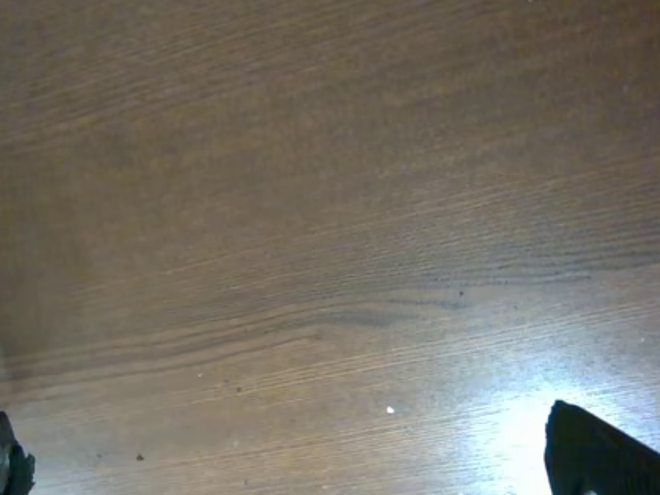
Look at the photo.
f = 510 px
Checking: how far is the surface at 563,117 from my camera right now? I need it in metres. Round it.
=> Around 0.33 m
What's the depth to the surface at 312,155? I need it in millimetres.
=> Around 328 mm
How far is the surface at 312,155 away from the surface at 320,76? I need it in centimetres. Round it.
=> Around 5 cm
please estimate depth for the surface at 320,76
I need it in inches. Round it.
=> Around 13 in
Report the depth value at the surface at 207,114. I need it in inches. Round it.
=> Around 13 in
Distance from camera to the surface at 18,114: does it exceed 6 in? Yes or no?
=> Yes
